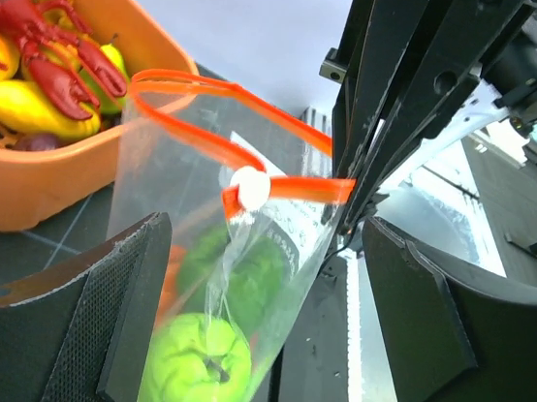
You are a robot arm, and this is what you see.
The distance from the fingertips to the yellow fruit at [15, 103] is 398 millimeters.
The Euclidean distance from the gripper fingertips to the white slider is 25 millimeters.
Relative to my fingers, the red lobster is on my left.
